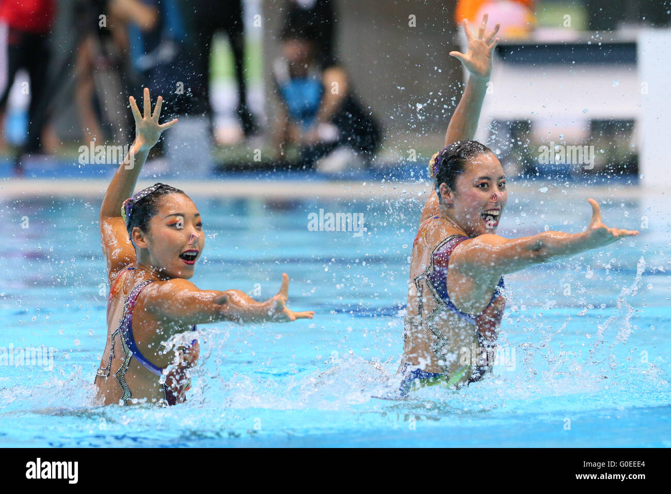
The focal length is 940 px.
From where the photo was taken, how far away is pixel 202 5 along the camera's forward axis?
476 inches

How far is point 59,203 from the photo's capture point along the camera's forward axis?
9867 millimetres

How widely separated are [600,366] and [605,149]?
8.22 meters

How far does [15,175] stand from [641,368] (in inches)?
369

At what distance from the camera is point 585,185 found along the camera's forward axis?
11.5 metres

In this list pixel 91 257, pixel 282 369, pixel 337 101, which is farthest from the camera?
pixel 337 101

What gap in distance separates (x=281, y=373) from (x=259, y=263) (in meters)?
2.66

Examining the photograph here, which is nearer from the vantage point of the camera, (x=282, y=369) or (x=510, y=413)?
(x=510, y=413)

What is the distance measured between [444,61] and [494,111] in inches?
111

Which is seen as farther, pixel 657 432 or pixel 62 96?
pixel 62 96

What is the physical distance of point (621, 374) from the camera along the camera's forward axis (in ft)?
13.2

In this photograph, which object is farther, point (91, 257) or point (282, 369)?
point (91, 257)

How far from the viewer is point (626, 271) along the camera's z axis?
269 inches

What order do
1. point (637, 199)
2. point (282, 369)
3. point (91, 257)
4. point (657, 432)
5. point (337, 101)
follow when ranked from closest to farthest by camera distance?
point (657, 432) < point (282, 369) < point (91, 257) < point (637, 199) < point (337, 101)

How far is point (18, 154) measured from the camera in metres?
12.4

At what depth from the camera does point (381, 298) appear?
20.1ft

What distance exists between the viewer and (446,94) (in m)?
13.5

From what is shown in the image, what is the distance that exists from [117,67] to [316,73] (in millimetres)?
2545

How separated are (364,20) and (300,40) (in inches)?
82.5

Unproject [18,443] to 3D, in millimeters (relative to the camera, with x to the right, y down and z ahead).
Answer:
(-1037, 642, 3078)

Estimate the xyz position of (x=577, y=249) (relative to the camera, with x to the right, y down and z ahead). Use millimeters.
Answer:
(690, 8, 2688)

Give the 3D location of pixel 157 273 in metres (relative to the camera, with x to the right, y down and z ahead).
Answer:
(-0.59, 0.09, 3.10)

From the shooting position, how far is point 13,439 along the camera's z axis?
313 centimetres
